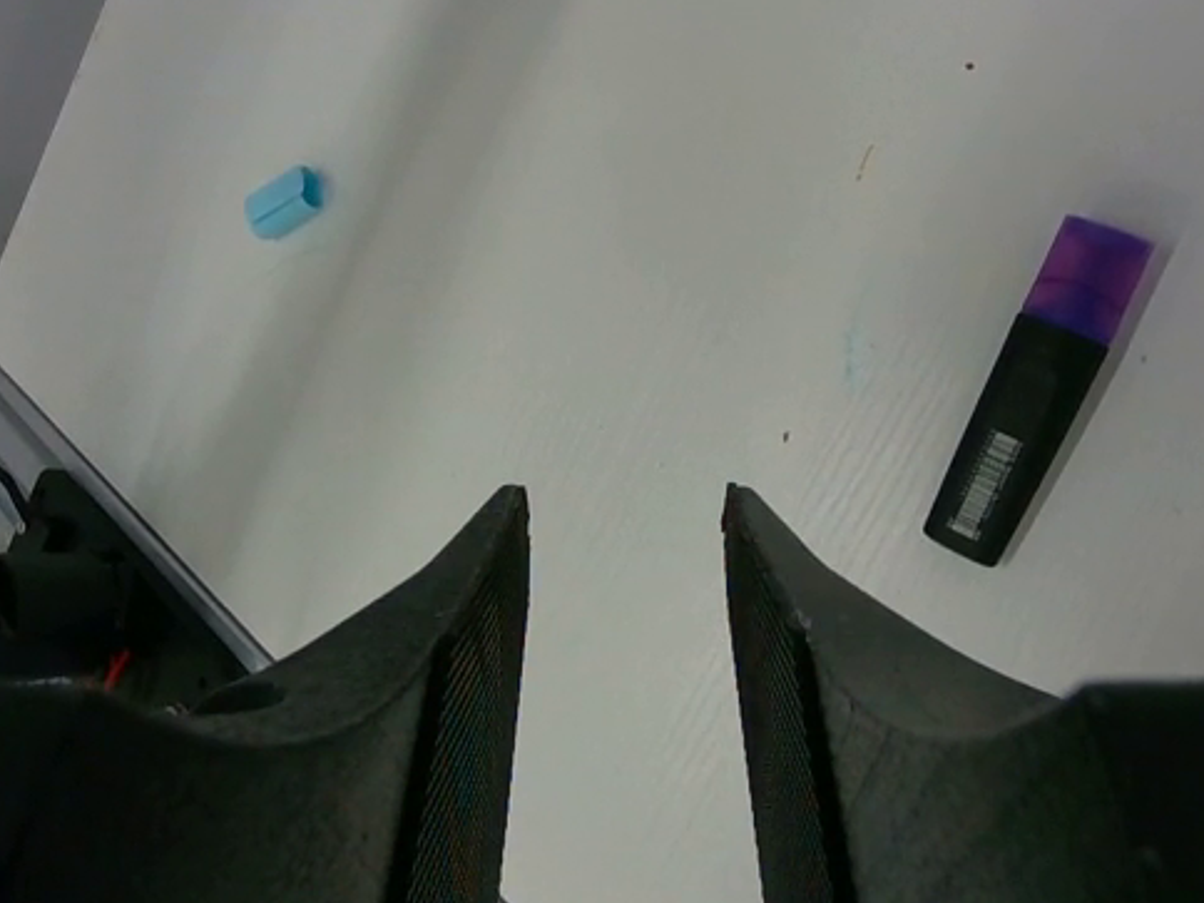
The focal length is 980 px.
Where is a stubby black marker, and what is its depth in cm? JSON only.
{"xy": [1075, 304], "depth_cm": 27.8}
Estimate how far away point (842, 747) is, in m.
0.06
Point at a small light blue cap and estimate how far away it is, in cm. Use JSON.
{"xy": [289, 200], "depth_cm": 46.3}
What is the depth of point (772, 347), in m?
0.34
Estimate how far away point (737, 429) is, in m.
0.34
